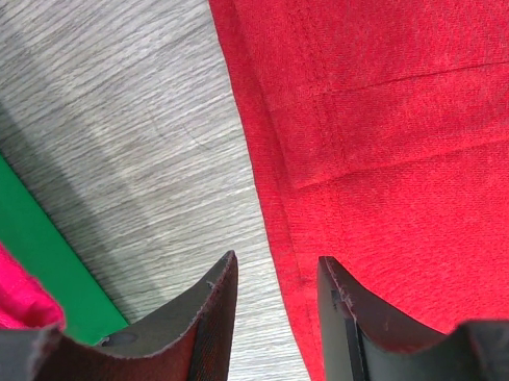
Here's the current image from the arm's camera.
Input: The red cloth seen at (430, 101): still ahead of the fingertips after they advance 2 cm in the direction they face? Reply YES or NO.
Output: YES
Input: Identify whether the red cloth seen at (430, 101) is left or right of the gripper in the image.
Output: right
